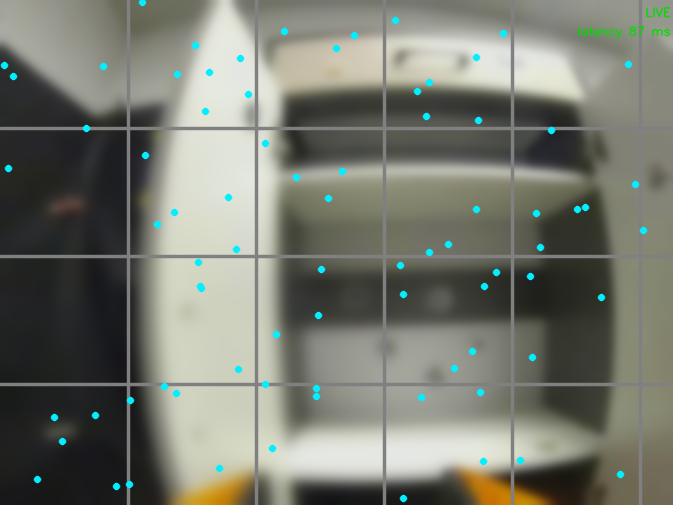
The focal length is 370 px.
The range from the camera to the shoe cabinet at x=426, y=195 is 0.57 metres.
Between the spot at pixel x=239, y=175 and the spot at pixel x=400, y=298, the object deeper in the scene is the spot at pixel x=400, y=298.
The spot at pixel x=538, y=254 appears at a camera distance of 0.69 metres.
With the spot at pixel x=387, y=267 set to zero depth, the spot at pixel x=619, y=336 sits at -0.35 metres.
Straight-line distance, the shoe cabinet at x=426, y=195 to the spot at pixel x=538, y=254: 0.32 metres.
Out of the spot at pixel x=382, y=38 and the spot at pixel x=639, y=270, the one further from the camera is the spot at pixel x=382, y=38.
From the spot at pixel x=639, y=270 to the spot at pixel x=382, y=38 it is 0.58 metres.
